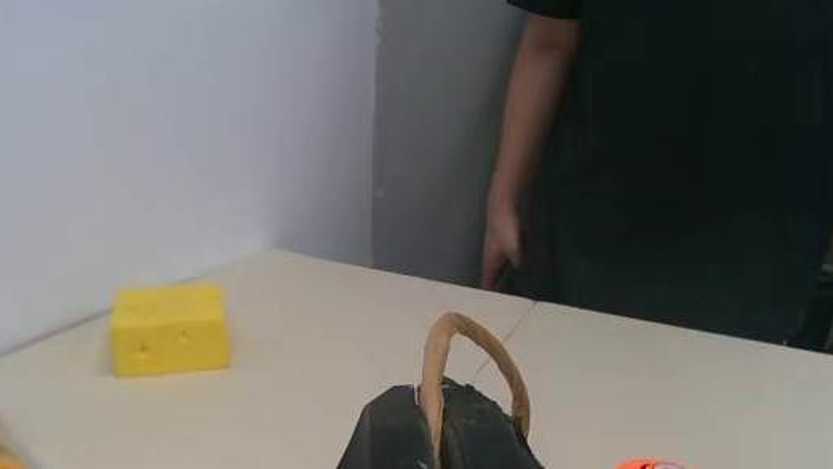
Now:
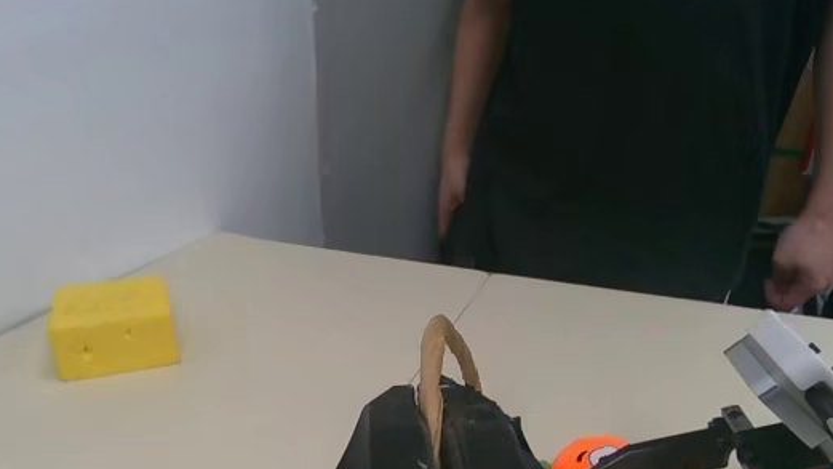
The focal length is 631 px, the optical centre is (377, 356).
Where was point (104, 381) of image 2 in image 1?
[158, 380]
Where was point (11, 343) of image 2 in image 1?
[73, 339]
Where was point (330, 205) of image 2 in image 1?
[380, 230]
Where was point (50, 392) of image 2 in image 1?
[106, 386]
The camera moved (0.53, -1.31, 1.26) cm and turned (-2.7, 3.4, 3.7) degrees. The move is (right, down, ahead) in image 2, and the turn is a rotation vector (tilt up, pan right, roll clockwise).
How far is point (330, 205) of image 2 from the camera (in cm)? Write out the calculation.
Match in image 1: (380, 230)
Lens distortion: small
Without the rotation = (380, 230) rotated by (2.7, -3.4, -3.7) degrees = (333, 200)
Parallax in y = 200 - 205 = -5 px, too small to triangulate
Depth by eye ≈ 111.8 cm
